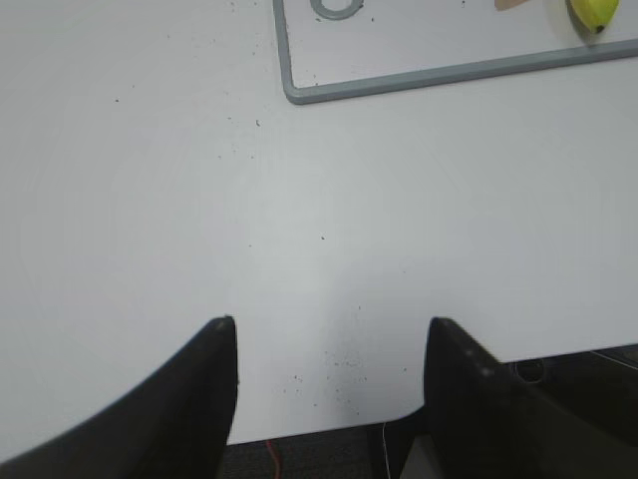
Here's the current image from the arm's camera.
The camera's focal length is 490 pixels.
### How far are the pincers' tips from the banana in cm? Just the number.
31.3

